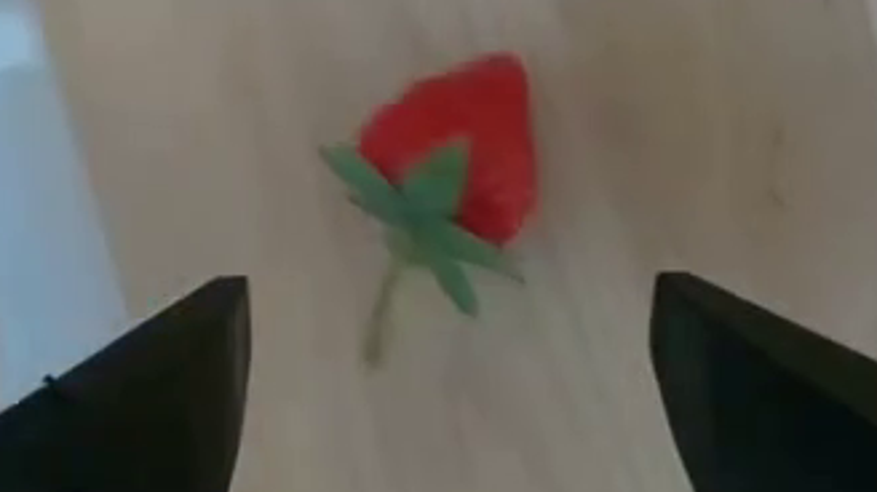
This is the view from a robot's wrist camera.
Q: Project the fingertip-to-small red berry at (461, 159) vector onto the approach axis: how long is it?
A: 36 mm
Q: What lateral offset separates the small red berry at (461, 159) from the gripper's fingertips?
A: Right: 5 mm
